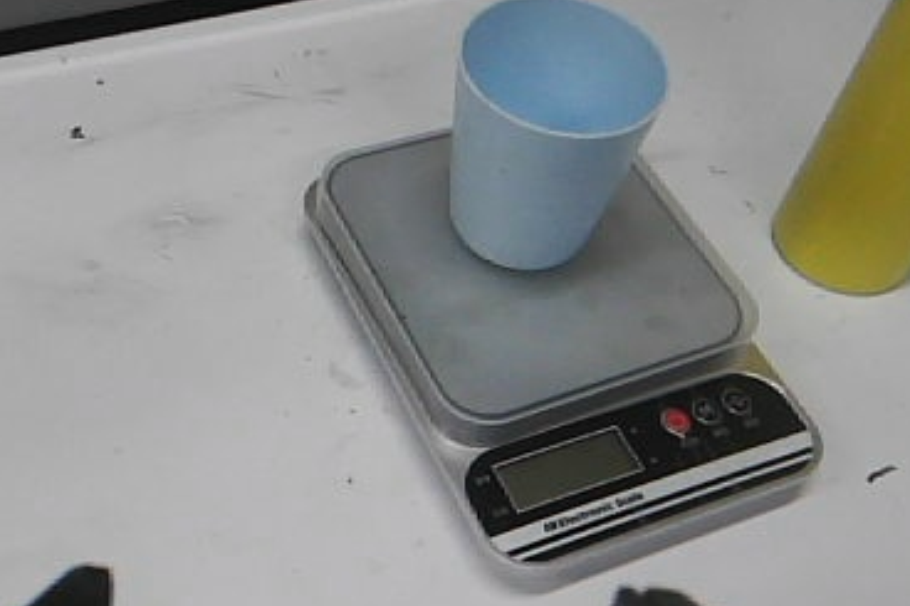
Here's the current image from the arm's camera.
| straight-line distance the scale at (597, 406) to the cup at (557, 77) | 12.4cm |
| the cup estimated length | 9.9cm |
| width of the cup in scene | 6.9cm |
| viewer distance to the cup | 45.8cm |
